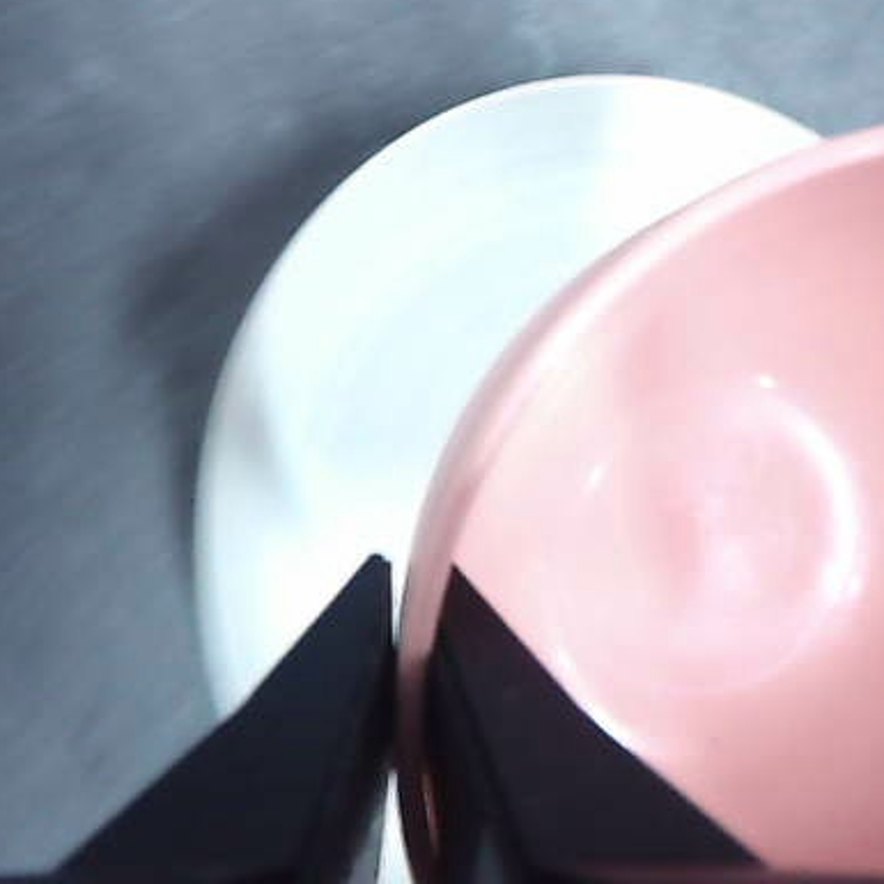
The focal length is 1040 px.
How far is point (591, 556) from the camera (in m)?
0.153
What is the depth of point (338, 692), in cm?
8.9
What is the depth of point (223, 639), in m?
0.201
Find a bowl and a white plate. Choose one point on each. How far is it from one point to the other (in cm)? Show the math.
Bowl: at (788, 483), depth ~ 15.7 cm
White plate: at (396, 297), depth ~ 23.9 cm
Gap in the image plane ~ 6.7 cm
Depth gap = 23.9 - 15.7 = 8.2 cm
Total distance = sqrt(gap in the image plane**2 + depth gap**2) = sqrt(6.7**2 + 8.2**2) = 10.6 cm
